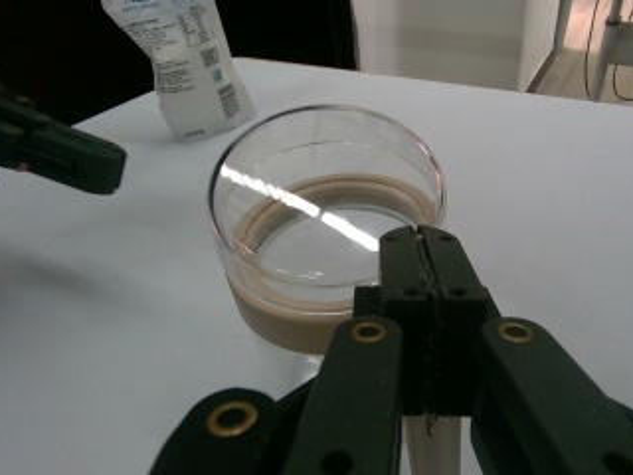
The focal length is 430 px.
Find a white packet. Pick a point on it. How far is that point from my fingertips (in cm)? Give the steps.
Where the fingertips would meet: pixel (413, 262), depth: about 11.2 cm
White packet: pixel (175, 26), depth: about 37.6 cm
Forward = object depth - fingertip depth = 37.6 - 11.2 = 26.4 cm
Right of the fingertips: about -18.9 cm
Down from the fingertips: about -19.2 cm
Distance = sqrt(forward^2 + right^2 + down^2) = sqrt(26.4^2 + (-18.9)^2 + (-19.2)^2) = 37.7 cm
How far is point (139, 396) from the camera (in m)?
0.22
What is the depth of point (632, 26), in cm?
144.7
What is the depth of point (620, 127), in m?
0.39
